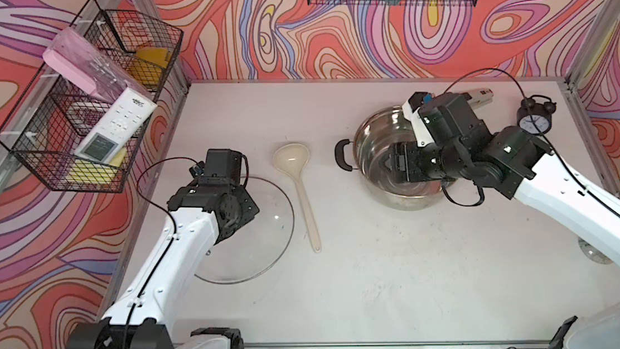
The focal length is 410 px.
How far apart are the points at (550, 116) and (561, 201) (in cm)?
65.6
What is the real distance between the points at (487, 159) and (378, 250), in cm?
48.3
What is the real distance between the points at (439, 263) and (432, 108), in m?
0.47
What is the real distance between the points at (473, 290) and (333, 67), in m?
0.71
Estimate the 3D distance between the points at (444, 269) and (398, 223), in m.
0.14
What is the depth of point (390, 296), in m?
0.84
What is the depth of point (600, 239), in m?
0.46
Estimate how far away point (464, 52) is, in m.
1.19
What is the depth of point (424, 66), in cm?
123.7
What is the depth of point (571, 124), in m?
1.13
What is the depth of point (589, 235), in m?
0.47
